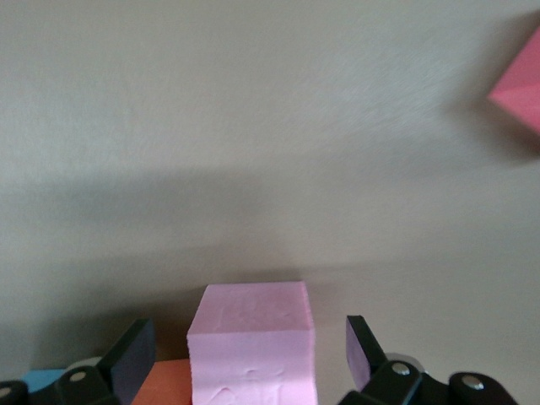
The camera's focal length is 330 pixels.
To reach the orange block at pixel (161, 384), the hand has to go left.
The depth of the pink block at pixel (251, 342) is fifteen centimetres.
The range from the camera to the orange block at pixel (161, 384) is nineteen centimetres.
